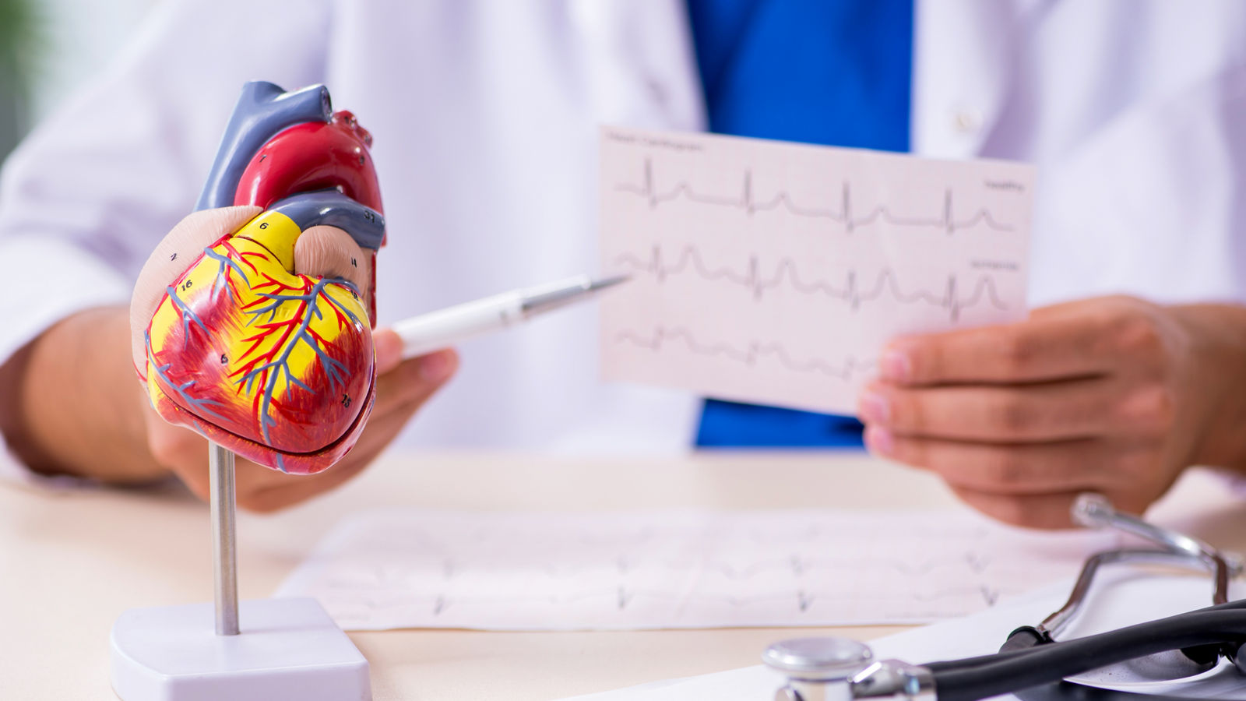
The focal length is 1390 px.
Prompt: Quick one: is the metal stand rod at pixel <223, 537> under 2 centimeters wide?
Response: Yes

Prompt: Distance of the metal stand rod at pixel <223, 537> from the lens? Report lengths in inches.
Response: 20.2 inches

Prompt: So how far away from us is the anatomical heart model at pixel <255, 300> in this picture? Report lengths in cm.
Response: 45.1 centimeters

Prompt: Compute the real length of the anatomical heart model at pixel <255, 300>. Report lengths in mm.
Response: 121 millimeters

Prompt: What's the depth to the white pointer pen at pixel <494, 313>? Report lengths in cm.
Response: 60.8 centimeters

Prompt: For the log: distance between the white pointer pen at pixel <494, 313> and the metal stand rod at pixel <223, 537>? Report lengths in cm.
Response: 15.7 centimeters

